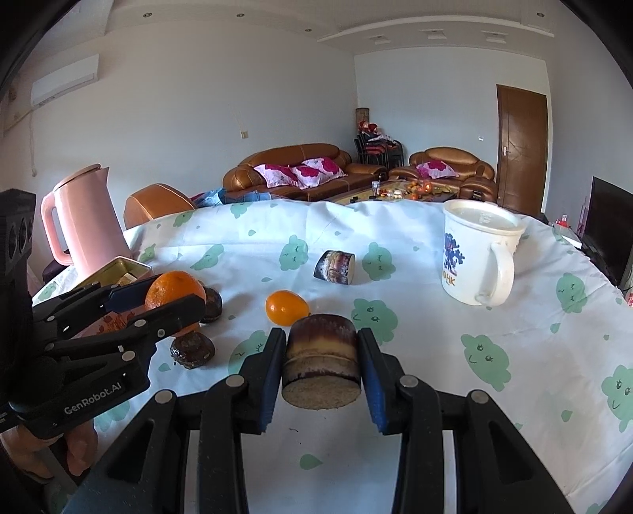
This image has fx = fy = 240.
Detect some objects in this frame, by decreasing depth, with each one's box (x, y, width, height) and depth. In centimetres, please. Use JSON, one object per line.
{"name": "pink floral pillow", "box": [302, 157, 43, 21], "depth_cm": 288.6}
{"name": "pink floral pillow", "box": [417, 160, 42, 19], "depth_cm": 282.6}
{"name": "pink floral pillow", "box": [292, 165, 42, 24], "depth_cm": 253.7}
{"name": "brown leather sofa", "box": [389, 147, 109, 55], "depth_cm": 252.5}
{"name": "pink floral pillow", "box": [254, 164, 47, 24], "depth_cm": 232.0}
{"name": "brown leather sofa", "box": [123, 144, 264, 85], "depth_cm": 114.6}
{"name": "gold rectangular tin", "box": [76, 257, 76, 31], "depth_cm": 30.4}
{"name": "white mug", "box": [442, 200, 85, 106], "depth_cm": 18.7}

